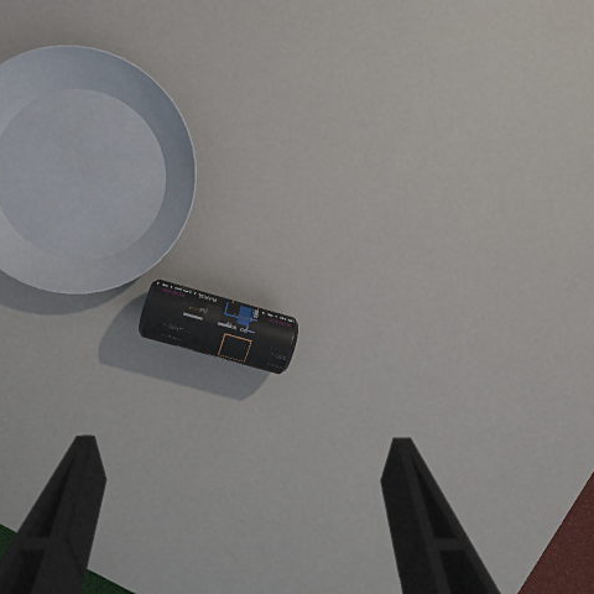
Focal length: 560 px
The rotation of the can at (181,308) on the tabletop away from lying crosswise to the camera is 17 deg.
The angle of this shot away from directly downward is 9 deg.
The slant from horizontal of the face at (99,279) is 43 deg.
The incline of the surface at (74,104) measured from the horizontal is 0 deg.
